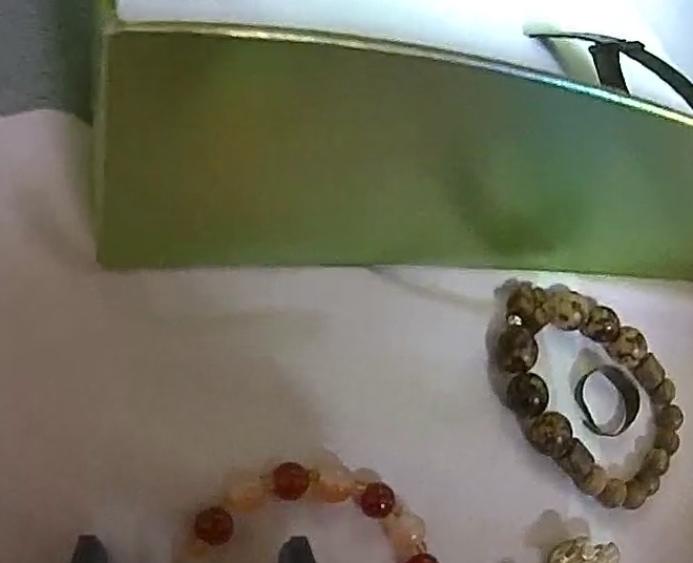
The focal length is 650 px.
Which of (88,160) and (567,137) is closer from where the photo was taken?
(567,137)

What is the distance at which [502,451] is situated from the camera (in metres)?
0.155

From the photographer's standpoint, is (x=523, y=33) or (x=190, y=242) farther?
(x=523, y=33)

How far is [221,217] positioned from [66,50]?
0.084 meters

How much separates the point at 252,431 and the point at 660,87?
257 millimetres

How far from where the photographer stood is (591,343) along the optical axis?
0.182 metres

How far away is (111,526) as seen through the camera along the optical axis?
0.377ft

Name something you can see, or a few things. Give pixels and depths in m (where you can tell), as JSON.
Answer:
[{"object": "red-and-peach bead bracelet", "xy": [290, 482]}, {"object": "green box", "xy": [401, 166], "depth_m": 0.126}]

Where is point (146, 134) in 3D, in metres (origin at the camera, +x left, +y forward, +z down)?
(0.032, 0.102, -0.025)

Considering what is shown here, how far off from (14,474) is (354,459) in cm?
7.3

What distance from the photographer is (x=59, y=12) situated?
17.4 centimetres

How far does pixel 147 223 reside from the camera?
0.127 metres

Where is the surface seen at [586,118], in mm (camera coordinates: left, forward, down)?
(-48, 119, -33)

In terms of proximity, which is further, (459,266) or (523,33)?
(523,33)

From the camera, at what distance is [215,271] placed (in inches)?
5.87

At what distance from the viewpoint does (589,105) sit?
0.115 metres

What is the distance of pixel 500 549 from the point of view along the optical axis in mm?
143

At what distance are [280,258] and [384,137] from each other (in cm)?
4.7
